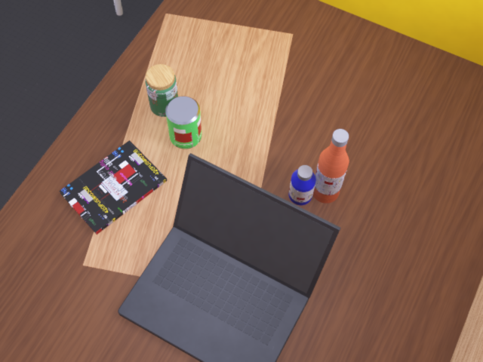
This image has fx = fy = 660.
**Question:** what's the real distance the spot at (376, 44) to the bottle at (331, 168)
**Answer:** 0.49m

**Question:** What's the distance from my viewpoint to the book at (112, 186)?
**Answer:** 1.44m

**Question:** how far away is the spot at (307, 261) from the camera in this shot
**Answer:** 1.28m

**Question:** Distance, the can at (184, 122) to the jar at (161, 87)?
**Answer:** 0.10m

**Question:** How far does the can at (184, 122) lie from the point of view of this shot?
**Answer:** 1.41m

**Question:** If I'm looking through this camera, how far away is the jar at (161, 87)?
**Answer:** 1.44m

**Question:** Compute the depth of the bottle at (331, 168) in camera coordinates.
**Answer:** 1.31m

